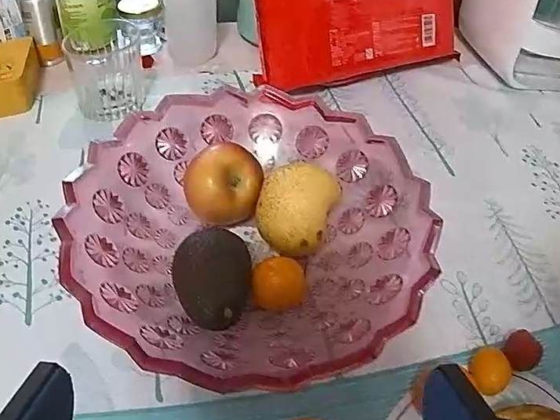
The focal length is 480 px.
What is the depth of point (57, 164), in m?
0.455
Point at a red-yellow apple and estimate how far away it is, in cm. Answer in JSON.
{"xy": [225, 177], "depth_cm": 36.7}
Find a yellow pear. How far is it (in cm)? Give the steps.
Pixel: (299, 194)
Edges: (277, 251), (312, 163)
Apparent size = √((312 − 277)² + (251 − 163)²) = 95 px
Real size ≈ 7.1 cm
Distance from the camera = focal length × real size ÷ apparent size = 480 × 7.1 ÷ 95 = 35.9 cm
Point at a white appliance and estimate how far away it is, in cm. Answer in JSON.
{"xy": [547, 32], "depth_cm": 47.4}
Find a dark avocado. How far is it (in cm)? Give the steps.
Pixel: (212, 265)
Edges: (211, 227), (211, 329)
Apparent size = 329 − 227 = 102 px
Real size ≈ 7.2 cm
Distance from the camera = focal length × real size ÷ apparent size = 480 × 7.2 ÷ 102 = 33.9 cm
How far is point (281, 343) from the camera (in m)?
0.315
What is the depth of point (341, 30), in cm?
48.3
